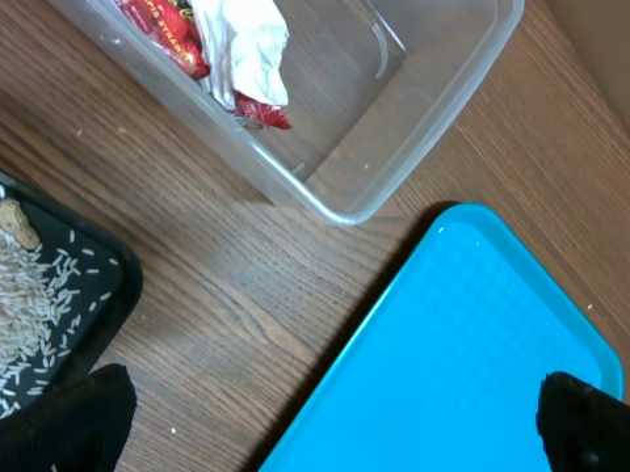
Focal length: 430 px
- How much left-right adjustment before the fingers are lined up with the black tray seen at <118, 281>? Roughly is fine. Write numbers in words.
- One hundred twenty-three millimetres left
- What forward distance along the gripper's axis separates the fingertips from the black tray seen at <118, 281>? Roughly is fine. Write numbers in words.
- One hundred thirty-four millimetres
